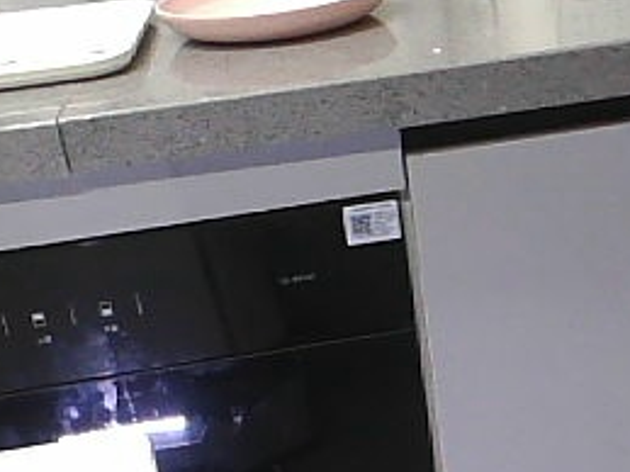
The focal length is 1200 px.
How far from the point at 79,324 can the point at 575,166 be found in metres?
0.382

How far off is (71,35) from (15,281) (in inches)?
11.03

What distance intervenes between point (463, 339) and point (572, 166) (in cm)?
15.8

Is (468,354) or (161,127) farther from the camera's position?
(468,354)

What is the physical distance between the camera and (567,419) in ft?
3.114

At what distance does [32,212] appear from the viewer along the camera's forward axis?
34.18 inches

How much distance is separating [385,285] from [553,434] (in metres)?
0.191

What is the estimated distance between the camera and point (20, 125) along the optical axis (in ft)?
2.753

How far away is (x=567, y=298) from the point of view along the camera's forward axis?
91.1cm

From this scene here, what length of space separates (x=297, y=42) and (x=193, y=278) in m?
0.213

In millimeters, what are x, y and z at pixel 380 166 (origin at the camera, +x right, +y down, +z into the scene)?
(48, -50, 870)

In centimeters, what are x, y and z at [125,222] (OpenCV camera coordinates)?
(-13.4, -0.9, 87.4)

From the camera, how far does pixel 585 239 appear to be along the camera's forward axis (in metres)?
0.894

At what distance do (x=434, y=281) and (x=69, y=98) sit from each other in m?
0.296

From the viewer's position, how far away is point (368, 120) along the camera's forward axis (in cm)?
84.4

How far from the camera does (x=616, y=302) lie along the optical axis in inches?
36.01

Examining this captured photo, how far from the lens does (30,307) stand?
895 mm

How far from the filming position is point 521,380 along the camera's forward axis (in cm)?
93.5

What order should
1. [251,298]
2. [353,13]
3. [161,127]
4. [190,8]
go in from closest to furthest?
[161,127]
[251,298]
[353,13]
[190,8]

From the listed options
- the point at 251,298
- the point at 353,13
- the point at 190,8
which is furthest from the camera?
the point at 190,8

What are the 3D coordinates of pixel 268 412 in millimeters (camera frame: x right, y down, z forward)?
(-36, 138, 936)

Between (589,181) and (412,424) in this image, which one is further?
(412,424)

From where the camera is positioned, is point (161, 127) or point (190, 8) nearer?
point (161, 127)
